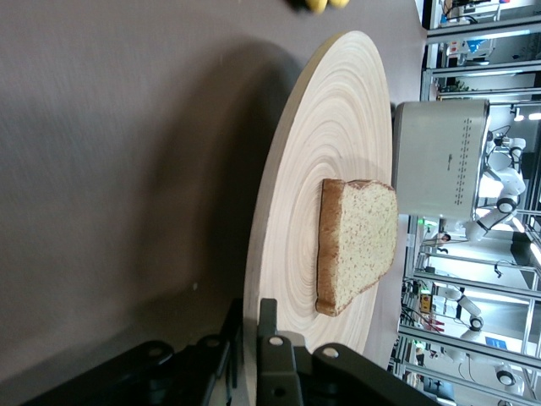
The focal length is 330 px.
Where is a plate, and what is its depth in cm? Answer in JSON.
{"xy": [338, 134], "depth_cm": 24.1}
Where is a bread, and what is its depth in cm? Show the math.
Pixel: (360, 242)
Edge pixels: (354, 297), (360, 180)
Apparent size = sqrt((360 - 354)^2 + (297 - 180)^2) = 117 px
Actual size: about 9.7 cm
Distance from the camera = focal length * actual size / apparent size = 330 * 9.7 / 117 = 27.4 cm
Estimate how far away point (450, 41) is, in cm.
110.8
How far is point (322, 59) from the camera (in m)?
0.17
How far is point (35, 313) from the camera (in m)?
0.11
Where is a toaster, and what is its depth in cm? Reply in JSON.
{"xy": [439, 156], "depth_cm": 63.5}
